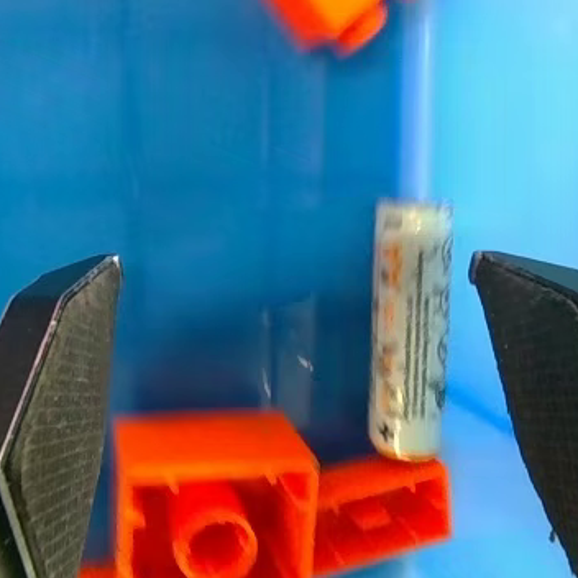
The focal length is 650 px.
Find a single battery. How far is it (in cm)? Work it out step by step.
Location: (411, 327)
Opposite edges: (404, 460), (415, 203)
Apparent size = √((415 − 404)² + (460 − 203)²) = 257 px
Physical size ≈ 4.9 cm
Depth = focal length × physical size ÷ apparent size = 650 × 4.9 ÷ 257 = 12.4 cm
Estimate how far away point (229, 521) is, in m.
0.112
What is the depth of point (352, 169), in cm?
13.0
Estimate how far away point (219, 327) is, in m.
0.128
